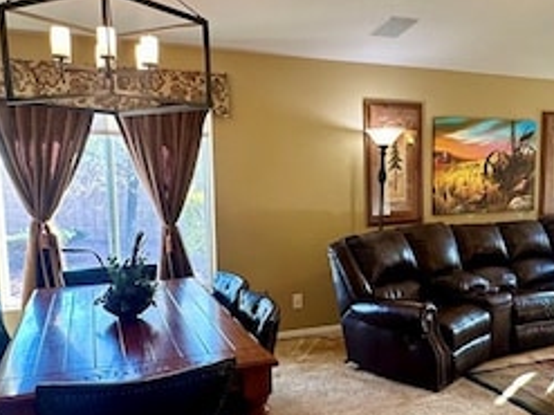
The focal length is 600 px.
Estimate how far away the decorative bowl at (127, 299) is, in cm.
291.2
